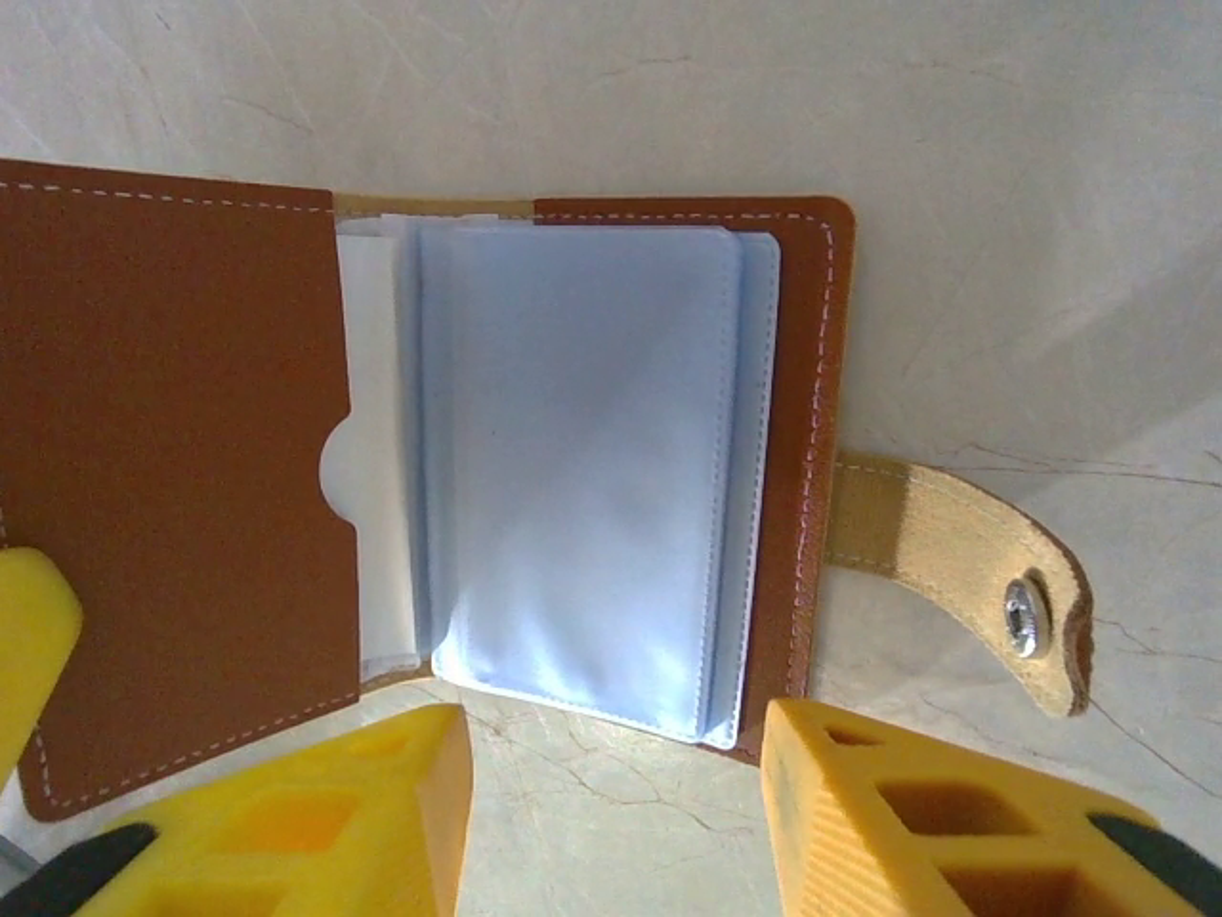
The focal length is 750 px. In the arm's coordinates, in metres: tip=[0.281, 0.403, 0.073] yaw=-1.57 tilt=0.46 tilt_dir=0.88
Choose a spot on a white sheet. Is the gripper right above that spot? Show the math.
White sheet: at (377, 516)
Spot straight below the gripper: (715, 601)
Gap right in the picture ≈ -0.070 m
Gap up in the picture ≈ 0.013 m
Picture right, in the arm's axes = (cos(yaw), sin(yaw)) = (cos(-1.57), sin(-1.57)) = (0.001, -1.000)
Picture up, in the arm's axes = (-sin(yaw), cos(yaw)) = (1.000, 0.001)
Move = gap right × picture right + gap up × picture up = -0.070 × (0.001, -1.000) + 0.013 × (1.000, 0.001) = (0.013, 0.070) m
Goal = tip + move = (0.281, 0.403) + (0.013, 0.070) = (0.294, 0.473) m
Distance to move = √(0.013² + 0.070²) = 0.071 m
Lined up (within 0.02 m)? 0.071 ≥ 0.02, so no
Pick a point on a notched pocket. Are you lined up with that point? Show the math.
Notched pocket: at (193, 442)
Spot straight below the gripper: (715, 601)
Gap right in the picture ≈ -0.082 m
Gap up in the picture ≈ 0.033 m
Picture right, in the arm's axes = (cos(yaw), sin(yaw)) = (cos(-1.57), sin(-1.57)) = (0.001, -1.000)
Picture up, in the arm's axes = (-sin(yaw), cos(yaw)) = (1.000, 0.001)
Move = gap right × picture right + gap up × picture up = -0.082 × (0.001, -1.000) + 0.033 × (1.000, 0.001) = (0.033, 0.082) m
Goal = tip + move = (0.281, 0.403) + (0.033, 0.082) = (0.314, 0.485) m
Distance to move = √(0.033² + 0.082²) = 0.088 m
Lined up (within 0.02 m)? 0.088 ≥ 0.02, so no
